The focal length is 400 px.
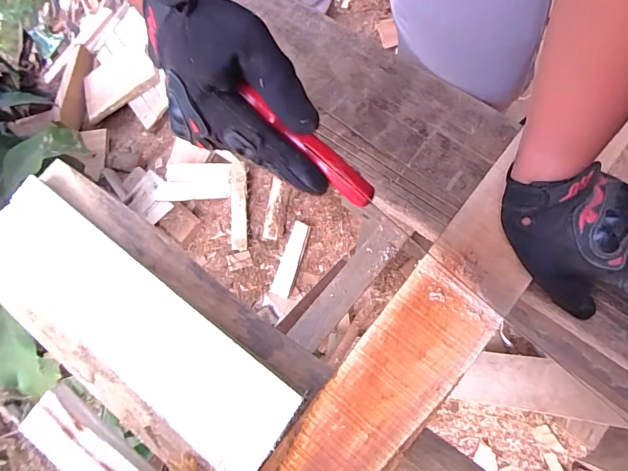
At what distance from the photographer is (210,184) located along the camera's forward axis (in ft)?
3.80

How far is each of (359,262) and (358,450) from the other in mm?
177

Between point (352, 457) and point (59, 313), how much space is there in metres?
0.34

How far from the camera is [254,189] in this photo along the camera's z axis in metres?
1.10

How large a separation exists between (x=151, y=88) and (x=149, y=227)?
0.97m

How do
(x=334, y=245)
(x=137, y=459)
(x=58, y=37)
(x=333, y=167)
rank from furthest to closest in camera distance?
1. (x=58, y=37)
2. (x=334, y=245)
3. (x=137, y=459)
4. (x=333, y=167)

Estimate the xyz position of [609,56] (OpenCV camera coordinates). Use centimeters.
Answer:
(16.8, -10.2, 22.6)

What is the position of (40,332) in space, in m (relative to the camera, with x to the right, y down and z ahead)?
(-0.290, 0.104, 0.424)

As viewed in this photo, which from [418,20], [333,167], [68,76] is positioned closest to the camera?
[333,167]

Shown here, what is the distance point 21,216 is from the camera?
44.9 centimetres

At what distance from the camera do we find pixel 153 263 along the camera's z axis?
426mm

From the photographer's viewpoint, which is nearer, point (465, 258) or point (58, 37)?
point (465, 258)

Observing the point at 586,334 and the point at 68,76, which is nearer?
the point at 586,334

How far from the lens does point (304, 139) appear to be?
0.891ft

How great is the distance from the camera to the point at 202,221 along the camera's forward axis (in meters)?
1.12

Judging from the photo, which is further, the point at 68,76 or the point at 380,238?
the point at 68,76

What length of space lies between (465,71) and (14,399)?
80.41 inches

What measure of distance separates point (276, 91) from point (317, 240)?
0.83 m

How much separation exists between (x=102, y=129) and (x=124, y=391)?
1187mm

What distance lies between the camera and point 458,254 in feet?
1.21

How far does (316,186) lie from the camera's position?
0.27 metres

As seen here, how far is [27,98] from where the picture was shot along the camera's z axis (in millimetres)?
1141

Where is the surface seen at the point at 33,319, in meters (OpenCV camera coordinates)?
(-0.301, 0.090, 0.428)
